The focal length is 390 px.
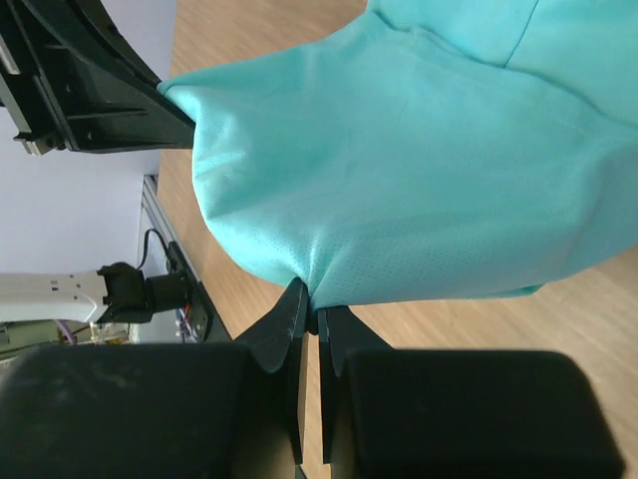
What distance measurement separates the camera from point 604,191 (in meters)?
0.167

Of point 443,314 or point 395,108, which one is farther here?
point 443,314

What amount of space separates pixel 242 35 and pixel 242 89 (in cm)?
25.9

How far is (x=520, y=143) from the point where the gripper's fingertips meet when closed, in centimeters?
12.5

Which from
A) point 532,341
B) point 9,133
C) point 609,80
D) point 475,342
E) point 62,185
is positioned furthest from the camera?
point 62,185

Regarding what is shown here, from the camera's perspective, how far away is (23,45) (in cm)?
20.9

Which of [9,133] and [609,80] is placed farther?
[9,133]

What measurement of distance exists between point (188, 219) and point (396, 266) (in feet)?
1.933

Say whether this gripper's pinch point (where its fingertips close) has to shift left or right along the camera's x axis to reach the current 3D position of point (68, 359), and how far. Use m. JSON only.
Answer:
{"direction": "left", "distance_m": 0.020}

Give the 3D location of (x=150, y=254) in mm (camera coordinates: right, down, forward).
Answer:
(-384, 36, 876)

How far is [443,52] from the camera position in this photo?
0.240m

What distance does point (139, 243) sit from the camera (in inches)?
37.07

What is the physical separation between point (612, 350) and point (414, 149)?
144 millimetres

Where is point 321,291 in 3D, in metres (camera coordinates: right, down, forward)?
(0.000, 0.016, 0.117)

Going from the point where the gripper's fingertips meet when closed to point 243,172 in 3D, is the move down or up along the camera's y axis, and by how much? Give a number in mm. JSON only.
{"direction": "up", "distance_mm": 51}

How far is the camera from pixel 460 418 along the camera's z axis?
31 millimetres

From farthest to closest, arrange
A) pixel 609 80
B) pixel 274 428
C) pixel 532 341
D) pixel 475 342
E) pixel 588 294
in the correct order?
pixel 475 342
pixel 532 341
pixel 588 294
pixel 609 80
pixel 274 428

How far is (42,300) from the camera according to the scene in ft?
1.647

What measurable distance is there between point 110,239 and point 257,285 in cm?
57.7

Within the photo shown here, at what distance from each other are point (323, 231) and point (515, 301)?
15.7 cm

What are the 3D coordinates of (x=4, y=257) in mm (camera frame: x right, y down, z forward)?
(-640, 38, 782)

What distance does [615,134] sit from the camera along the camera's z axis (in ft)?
0.570

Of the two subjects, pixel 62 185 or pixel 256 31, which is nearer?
pixel 256 31

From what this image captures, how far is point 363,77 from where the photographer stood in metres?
0.260

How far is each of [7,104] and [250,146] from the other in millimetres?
147

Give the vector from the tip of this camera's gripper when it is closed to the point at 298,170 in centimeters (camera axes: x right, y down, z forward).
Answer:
(-0.8, -5.3, 5.1)

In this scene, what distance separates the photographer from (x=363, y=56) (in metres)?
0.270
